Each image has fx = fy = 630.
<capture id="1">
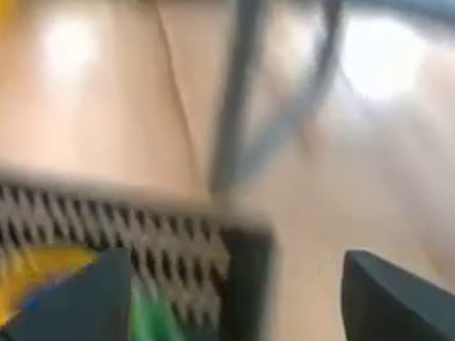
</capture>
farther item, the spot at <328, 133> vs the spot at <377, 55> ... spot at <377, 55>
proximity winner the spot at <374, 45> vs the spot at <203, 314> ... spot at <203, 314>
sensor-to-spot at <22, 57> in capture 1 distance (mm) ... 504
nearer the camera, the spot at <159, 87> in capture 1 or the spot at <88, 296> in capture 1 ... spot at <88, 296> in capture 1
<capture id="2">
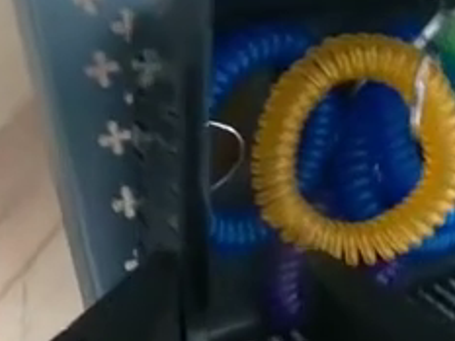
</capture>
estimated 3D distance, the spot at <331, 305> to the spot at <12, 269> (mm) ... 219
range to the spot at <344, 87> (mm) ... 146
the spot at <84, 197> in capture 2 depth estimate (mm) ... 140
